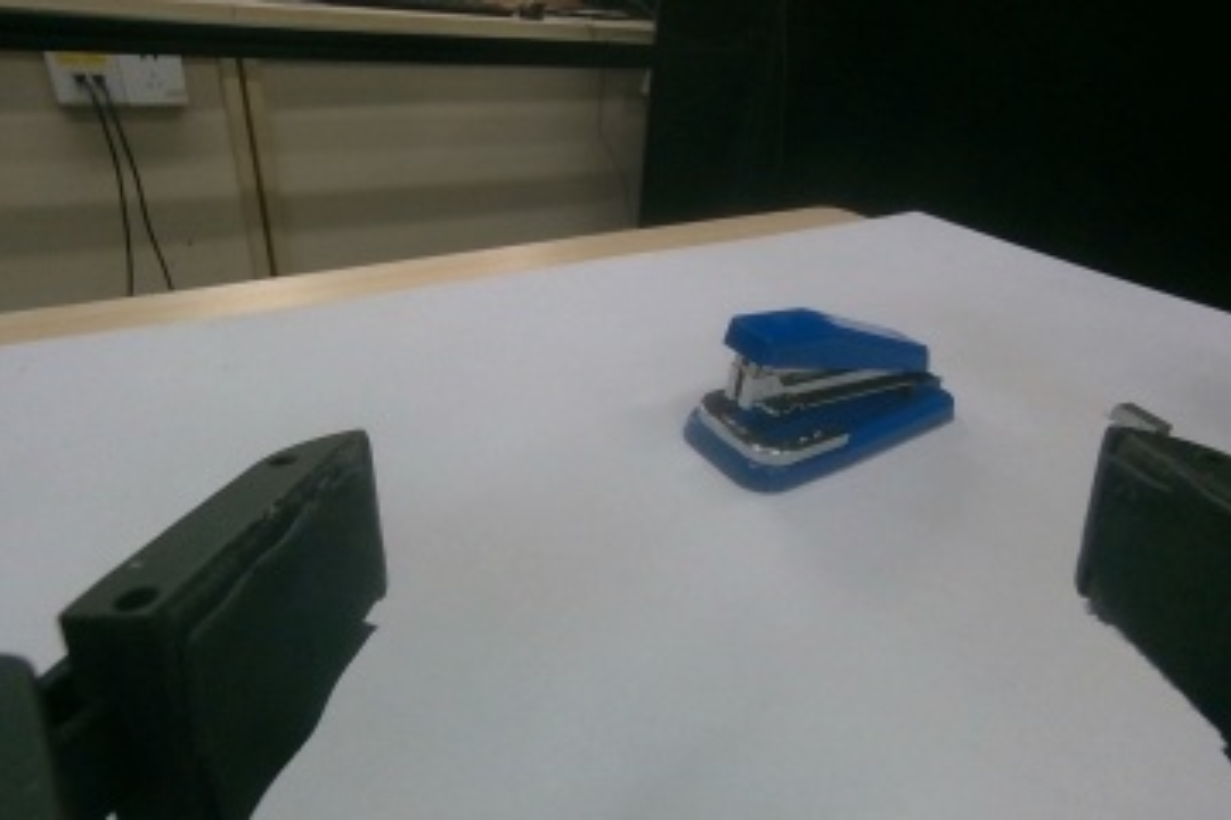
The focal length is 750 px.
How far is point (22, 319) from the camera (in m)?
0.40
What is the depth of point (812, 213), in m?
0.73
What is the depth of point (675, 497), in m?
0.28
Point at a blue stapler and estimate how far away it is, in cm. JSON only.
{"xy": [832, 394], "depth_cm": 31.7}
